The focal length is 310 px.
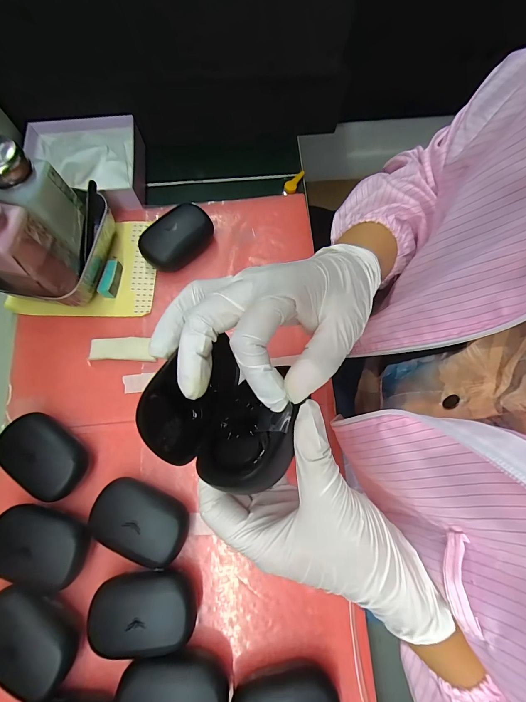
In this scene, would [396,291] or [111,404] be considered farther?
[111,404]

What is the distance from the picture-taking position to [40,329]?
13.85 inches

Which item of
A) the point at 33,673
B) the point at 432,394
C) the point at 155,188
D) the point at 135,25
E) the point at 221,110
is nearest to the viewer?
the point at 432,394

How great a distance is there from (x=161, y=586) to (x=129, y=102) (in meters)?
0.502

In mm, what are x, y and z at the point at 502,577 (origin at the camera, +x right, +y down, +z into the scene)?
(113, 107, 149)

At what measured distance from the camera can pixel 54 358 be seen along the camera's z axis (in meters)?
0.344

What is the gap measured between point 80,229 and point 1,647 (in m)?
0.373

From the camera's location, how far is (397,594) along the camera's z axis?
0.550 feet

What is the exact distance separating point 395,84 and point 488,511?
2.947 ft

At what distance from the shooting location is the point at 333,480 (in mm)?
165

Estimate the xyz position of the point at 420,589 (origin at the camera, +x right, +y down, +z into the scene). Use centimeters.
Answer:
(8.6, 13.0, 17.2)

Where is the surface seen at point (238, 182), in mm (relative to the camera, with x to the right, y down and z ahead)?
(-33, -225, 420)

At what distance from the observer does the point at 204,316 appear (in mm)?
173

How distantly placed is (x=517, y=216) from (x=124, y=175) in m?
0.407

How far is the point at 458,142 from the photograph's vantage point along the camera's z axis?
244mm

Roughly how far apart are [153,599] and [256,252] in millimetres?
354

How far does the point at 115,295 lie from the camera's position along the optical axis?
360mm

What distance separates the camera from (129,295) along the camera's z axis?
1.182 ft

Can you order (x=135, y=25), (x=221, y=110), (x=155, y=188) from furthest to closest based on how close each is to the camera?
(x=155, y=188) → (x=221, y=110) → (x=135, y=25)

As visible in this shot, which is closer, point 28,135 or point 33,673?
point 33,673

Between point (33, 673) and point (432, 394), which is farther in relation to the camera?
point (33, 673)

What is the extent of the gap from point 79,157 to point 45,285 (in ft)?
0.521

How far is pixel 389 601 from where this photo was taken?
16.8 centimetres
